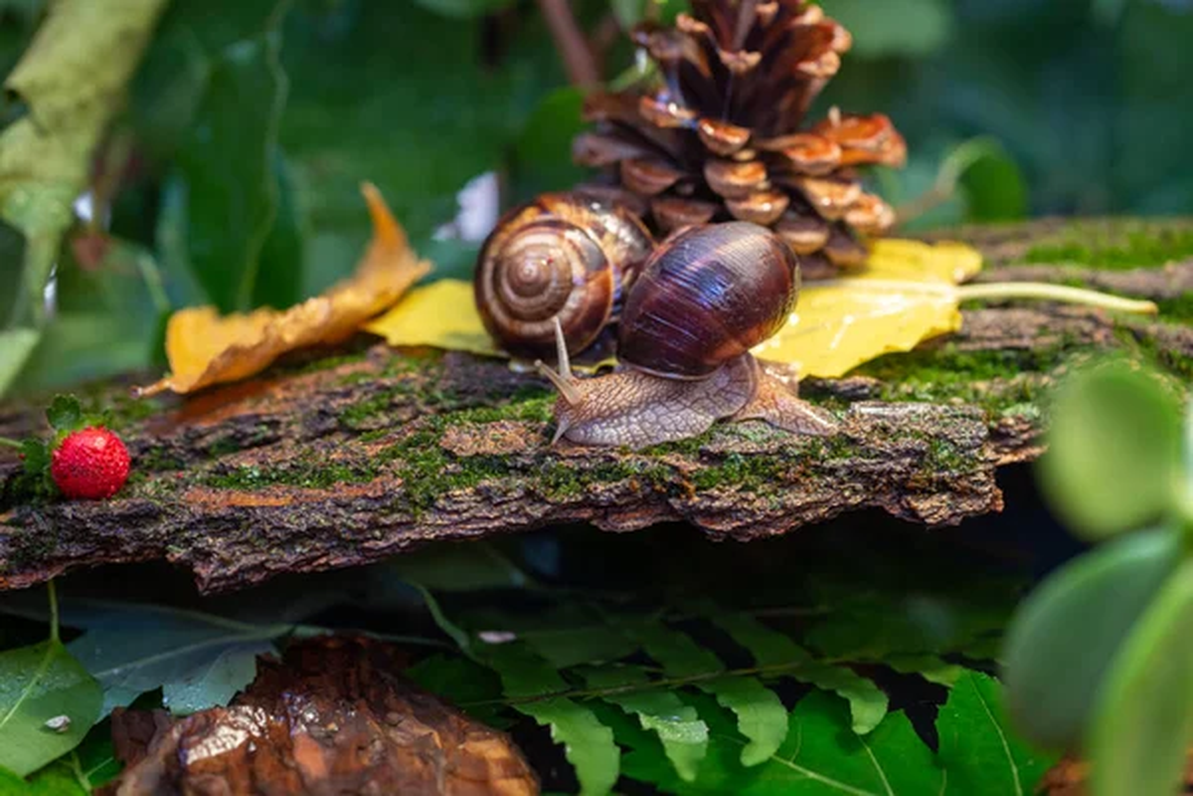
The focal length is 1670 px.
dist the dark brown snail shell at [708, 299] to pixel [241, 120]	12.5 centimeters
the dark brown snail shell at [708, 299] depth from viewpoint	27.0 centimeters
depth to the yellow leaf at [820, 317]	30.1 centimeters
point-to-point distance the snail at [692, 343]–the wild strawberry at [90, 464]	9.9 centimeters
distance from camera to the snail at [692, 343]	27.3 centimeters
closer to camera (pixel [241, 120] vs pixel [637, 601])	pixel [637, 601]
pixel [671, 377] to the yellow leaf at [820, 317] straight line	3.8 centimeters
